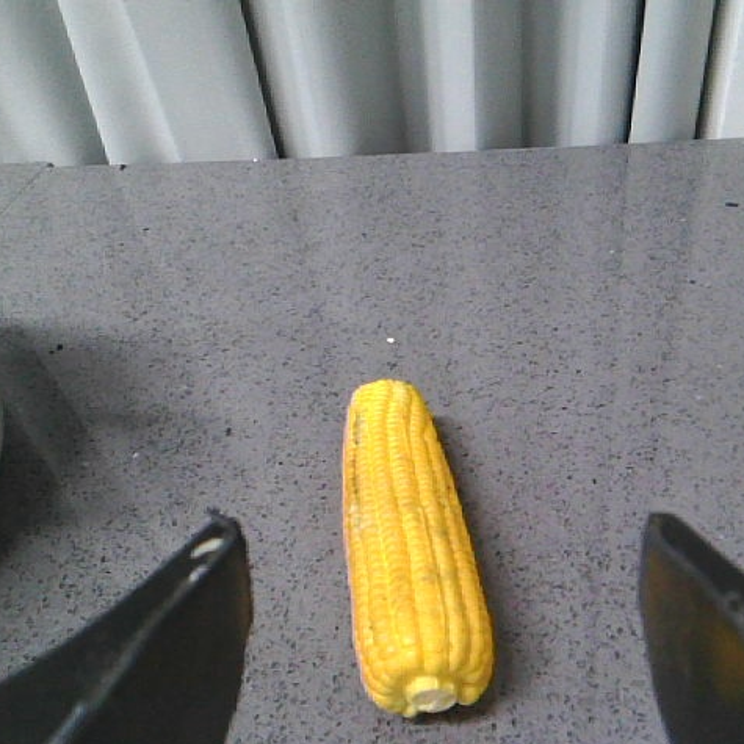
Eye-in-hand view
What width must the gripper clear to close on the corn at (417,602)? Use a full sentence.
Width-wise, the corn at (417,602) comes in at 1.8in.
